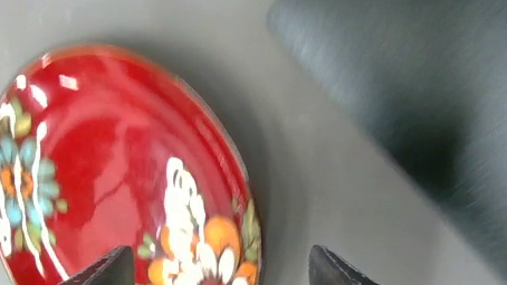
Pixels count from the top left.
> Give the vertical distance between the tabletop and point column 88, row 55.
about 2.1 centimeters
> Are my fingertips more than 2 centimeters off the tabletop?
yes
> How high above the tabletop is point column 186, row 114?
about 1.7 centimeters
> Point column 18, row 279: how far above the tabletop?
about 1.9 centimeters
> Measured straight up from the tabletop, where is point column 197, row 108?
about 2.0 centimeters
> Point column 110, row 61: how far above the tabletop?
about 2.0 centimeters
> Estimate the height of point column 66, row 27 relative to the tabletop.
about 0.0 centimeters
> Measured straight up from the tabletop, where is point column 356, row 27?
about 0.0 centimeters
